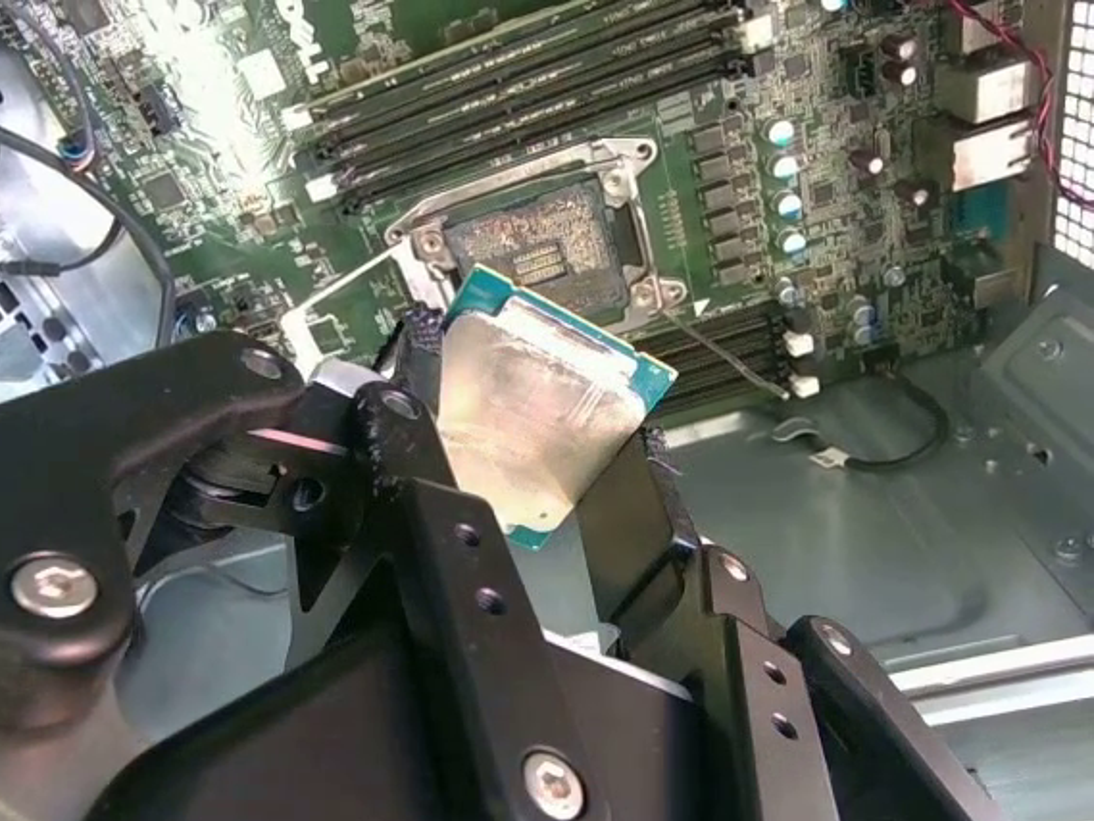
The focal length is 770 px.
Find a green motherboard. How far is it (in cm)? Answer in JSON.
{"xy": [720, 168], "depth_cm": 26.5}
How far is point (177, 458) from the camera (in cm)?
8.6
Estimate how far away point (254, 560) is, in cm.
36.7
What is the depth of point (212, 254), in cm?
29.2
